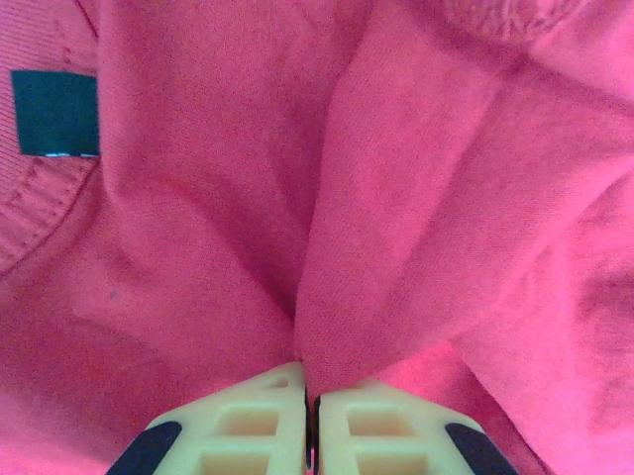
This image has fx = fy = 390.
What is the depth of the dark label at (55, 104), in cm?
7.8
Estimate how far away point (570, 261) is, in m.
0.096
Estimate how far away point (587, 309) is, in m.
0.099
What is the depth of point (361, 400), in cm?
7.2
